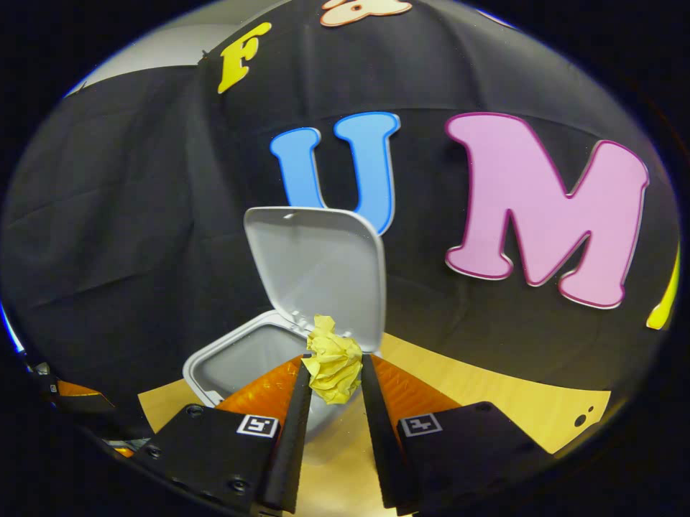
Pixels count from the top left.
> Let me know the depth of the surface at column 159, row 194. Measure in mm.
about 499 millimeters
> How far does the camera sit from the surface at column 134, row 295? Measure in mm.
about 677 millimeters
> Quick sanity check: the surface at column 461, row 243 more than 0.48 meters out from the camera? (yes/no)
no
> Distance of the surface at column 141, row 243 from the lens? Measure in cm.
about 56.5 centimeters
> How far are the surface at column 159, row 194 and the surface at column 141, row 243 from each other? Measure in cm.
about 23.3 centimeters
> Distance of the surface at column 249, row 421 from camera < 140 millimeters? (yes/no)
yes
